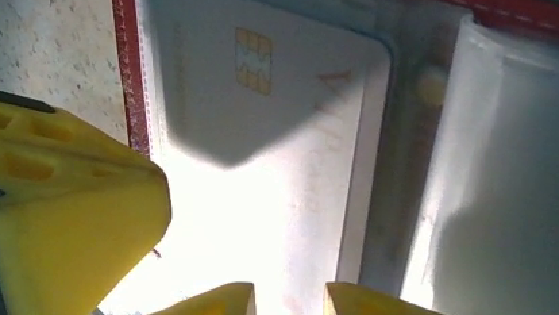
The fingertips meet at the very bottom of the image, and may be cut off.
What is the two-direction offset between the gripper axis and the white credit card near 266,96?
Left: 0.004 m, then up: 0.032 m
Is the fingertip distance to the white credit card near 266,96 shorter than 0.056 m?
Yep
